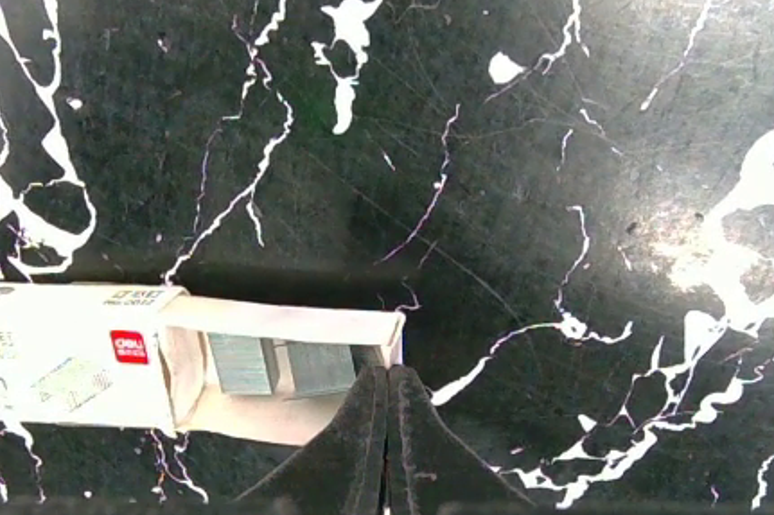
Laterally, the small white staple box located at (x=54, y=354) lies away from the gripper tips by 74 mm to the left.
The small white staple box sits 156 mm from the camera.
